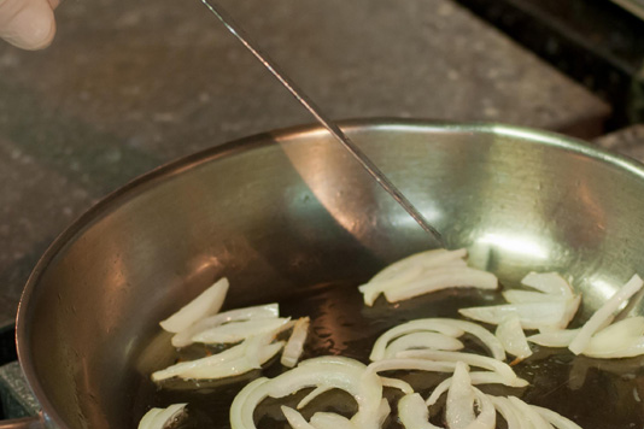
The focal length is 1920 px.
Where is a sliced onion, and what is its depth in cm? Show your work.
Position in the image: (299, 381)
Edges: (230, 416), (375, 372)
Span in pixels = sqrt((375 - 230)**2 + (416 - 372)**2) = 152 px
Real span ~ 5.6 cm
Distance = focal length * real span / span in pixels = 1920 * 5.6 / 152 = 70.7 cm
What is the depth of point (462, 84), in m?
0.936
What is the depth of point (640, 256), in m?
0.753
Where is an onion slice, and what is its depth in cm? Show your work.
Position in the image: (426, 276)
Edges: (359, 287), (492, 272)
Span in pixels = sqrt((492 - 359)**2 + (287 - 272)**2) = 134 px
Real span ~ 5.4 cm
Distance = focal length * real span / span in pixels = 1920 * 5.4 / 134 = 77.4 cm
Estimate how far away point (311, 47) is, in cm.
97.8
